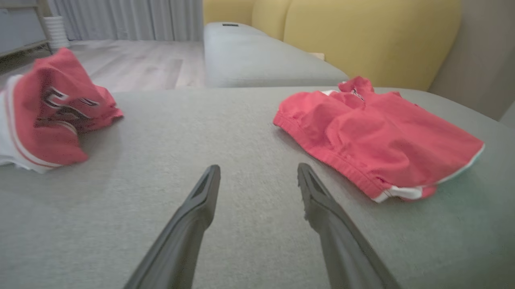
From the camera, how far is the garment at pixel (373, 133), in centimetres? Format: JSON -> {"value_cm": 24.2}
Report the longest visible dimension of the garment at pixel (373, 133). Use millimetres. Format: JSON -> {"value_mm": 246}
